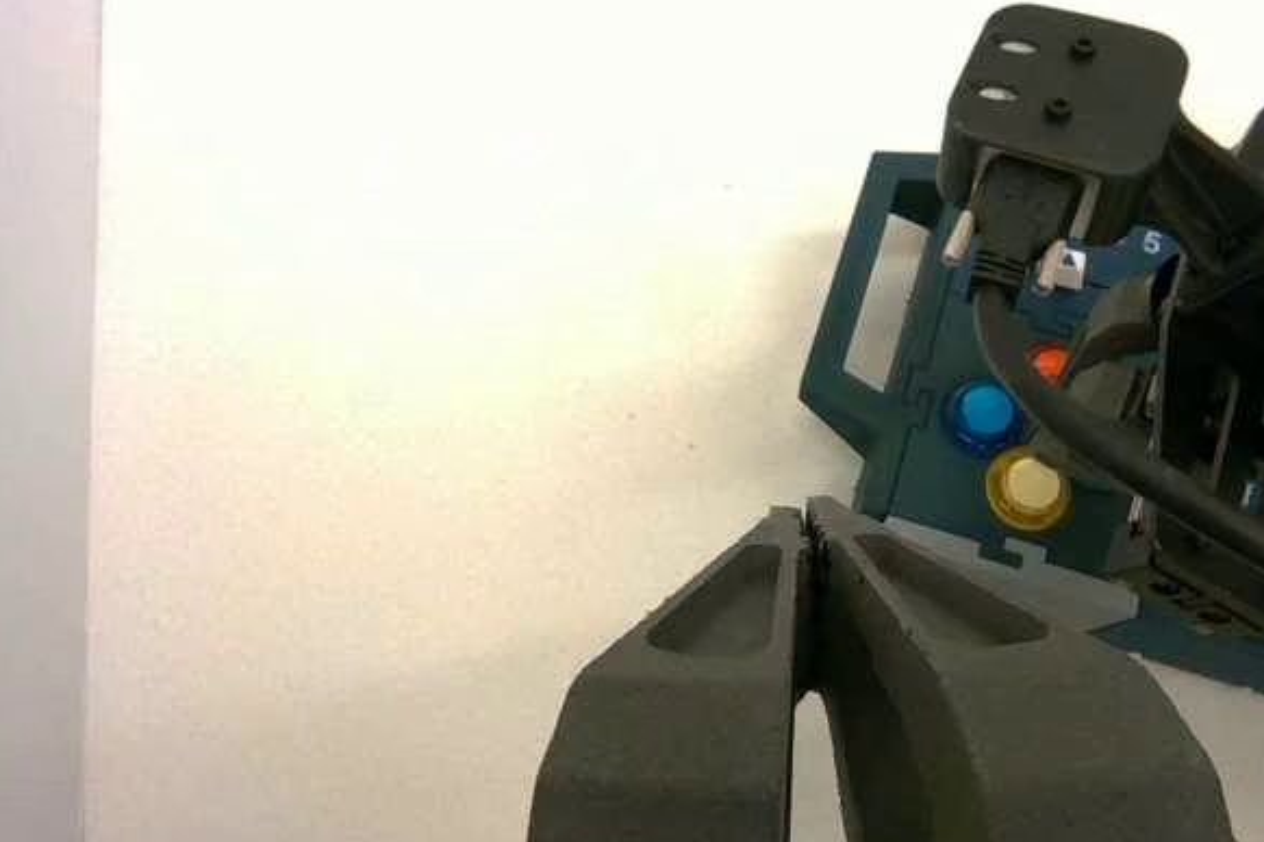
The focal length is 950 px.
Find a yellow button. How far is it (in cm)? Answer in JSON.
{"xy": [1030, 489], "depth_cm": 36.0}
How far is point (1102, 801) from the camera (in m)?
0.069
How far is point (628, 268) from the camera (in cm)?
49.5
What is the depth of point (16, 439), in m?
0.415
